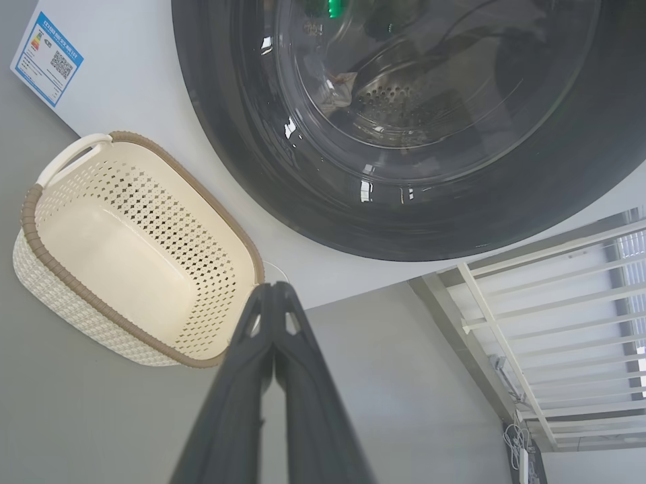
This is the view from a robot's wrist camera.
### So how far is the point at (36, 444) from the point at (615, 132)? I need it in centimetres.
About 63.7 centimetres.

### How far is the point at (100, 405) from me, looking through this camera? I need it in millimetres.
About 370 millimetres.

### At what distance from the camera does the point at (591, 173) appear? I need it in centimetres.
About 32.5 centimetres.

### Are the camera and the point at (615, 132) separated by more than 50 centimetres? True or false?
False.

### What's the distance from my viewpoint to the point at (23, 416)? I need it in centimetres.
About 29.8 centimetres.

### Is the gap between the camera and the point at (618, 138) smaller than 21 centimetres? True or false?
False.

